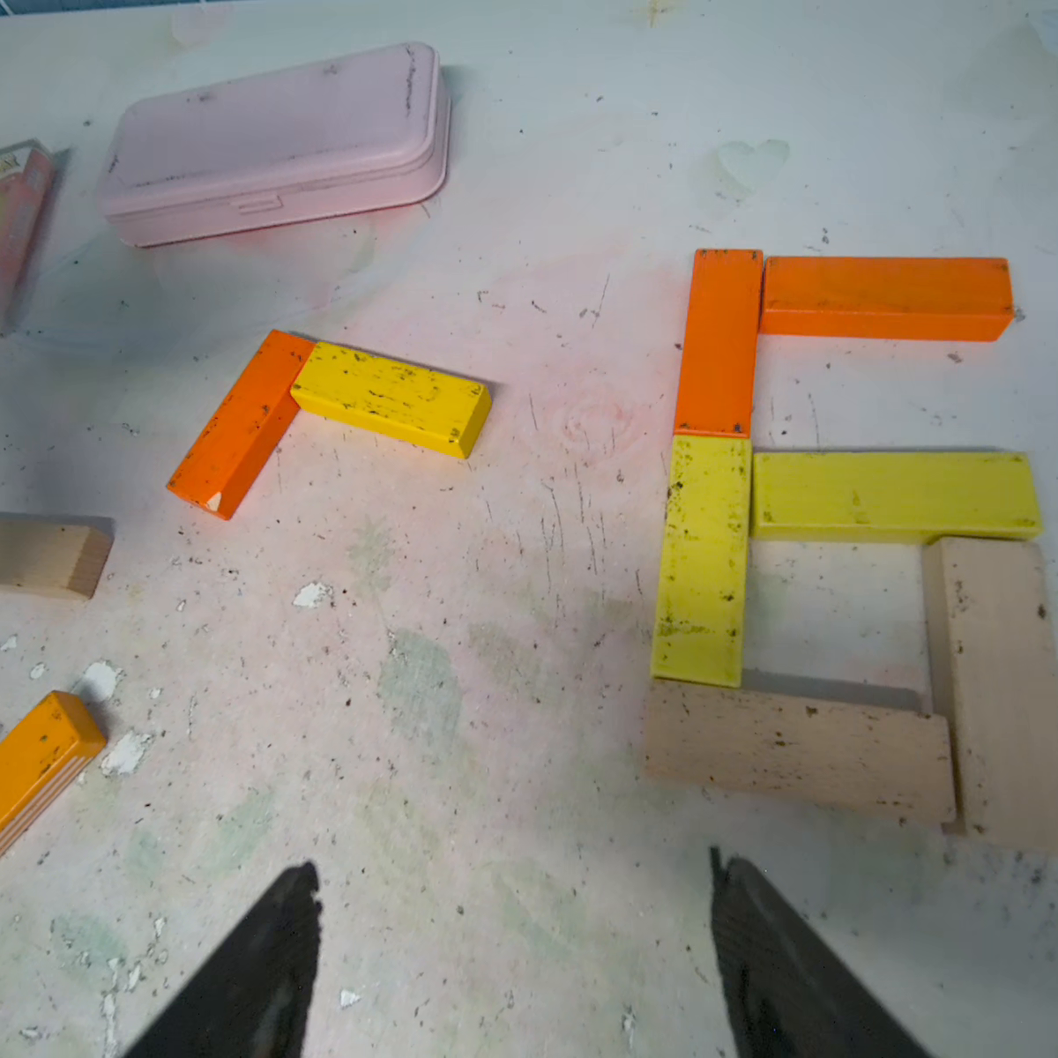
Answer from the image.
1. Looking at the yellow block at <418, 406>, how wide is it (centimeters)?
3.2
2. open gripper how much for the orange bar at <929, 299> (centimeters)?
3.1
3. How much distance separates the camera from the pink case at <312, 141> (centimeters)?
31.4
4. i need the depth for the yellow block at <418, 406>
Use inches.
10.3
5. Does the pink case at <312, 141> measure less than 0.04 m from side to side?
No.
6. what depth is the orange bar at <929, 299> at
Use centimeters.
23.5
